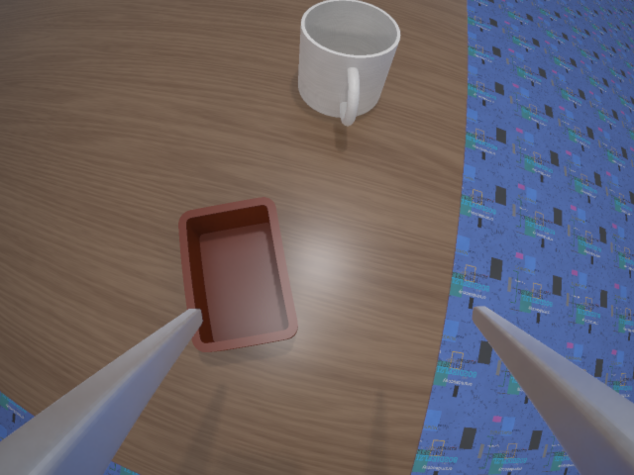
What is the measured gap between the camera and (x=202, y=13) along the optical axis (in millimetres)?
386

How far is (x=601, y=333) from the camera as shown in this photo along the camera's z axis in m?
0.936

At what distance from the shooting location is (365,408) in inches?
10.23

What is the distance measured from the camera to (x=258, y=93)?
34.5cm

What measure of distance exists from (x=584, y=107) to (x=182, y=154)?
1842mm

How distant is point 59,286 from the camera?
271 millimetres

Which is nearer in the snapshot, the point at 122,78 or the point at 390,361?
the point at 390,361

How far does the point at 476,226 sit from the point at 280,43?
88.6 cm

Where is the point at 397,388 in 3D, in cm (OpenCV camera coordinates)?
(6.6, 12.8, 26.6)

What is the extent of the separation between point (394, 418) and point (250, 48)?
0.419 meters

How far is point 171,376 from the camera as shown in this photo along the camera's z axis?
25.8 centimetres

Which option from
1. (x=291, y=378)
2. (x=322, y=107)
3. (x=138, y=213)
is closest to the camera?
(x=291, y=378)

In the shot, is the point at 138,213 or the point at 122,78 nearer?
the point at 138,213

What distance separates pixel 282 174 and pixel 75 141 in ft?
0.821

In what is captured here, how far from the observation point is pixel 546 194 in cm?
108.9

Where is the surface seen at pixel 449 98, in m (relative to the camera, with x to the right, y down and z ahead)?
(0.153, -0.165, 0.362)

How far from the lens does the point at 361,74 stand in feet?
0.920
